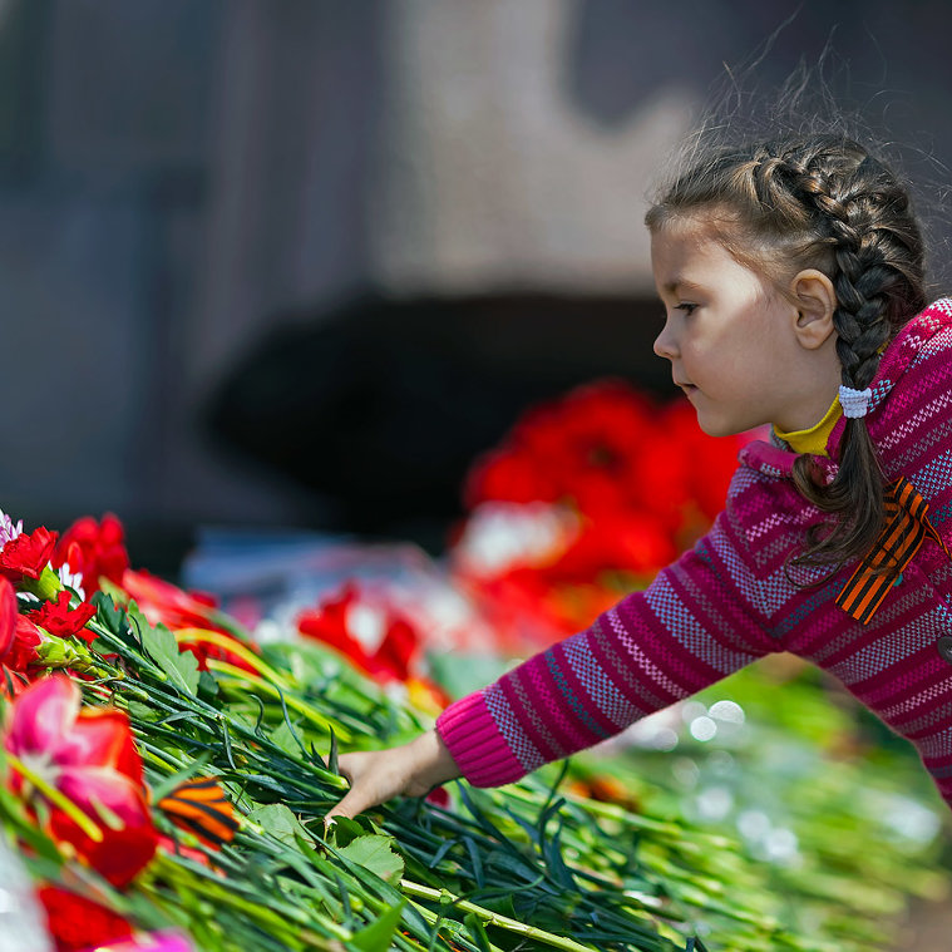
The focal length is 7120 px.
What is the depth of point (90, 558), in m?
4.502
